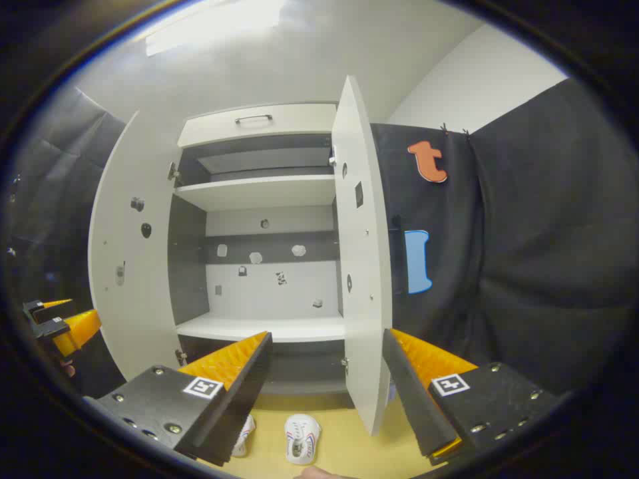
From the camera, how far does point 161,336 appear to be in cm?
36.8

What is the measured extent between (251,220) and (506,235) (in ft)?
3.749

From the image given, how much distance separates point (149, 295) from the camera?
1.206 feet

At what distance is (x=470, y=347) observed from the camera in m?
0.829

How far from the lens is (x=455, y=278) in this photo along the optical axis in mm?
848

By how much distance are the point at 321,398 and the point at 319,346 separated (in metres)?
0.236

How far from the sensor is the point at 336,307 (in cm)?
75.9

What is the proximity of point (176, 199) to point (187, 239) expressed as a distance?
0.525 ft

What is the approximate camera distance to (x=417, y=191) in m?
0.920

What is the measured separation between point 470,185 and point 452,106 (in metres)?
0.839

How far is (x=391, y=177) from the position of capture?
937 mm

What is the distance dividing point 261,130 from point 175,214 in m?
0.383

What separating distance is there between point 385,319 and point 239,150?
674 mm

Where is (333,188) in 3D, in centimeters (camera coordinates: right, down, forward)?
(4.3, -17.5, 63.0)

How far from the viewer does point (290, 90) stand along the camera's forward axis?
4.572 feet

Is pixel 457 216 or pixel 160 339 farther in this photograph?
pixel 457 216

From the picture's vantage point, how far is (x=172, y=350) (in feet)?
1.283

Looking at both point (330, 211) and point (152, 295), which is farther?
point (330, 211)

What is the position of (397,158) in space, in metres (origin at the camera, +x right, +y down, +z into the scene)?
(0.389, -0.469, 0.952)

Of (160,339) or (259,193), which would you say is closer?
(160,339)

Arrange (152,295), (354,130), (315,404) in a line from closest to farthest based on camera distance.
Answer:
(354,130) → (152,295) → (315,404)

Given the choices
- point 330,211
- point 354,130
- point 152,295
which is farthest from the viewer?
point 330,211

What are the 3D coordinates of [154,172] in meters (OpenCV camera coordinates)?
(-0.418, -0.194, 0.394)
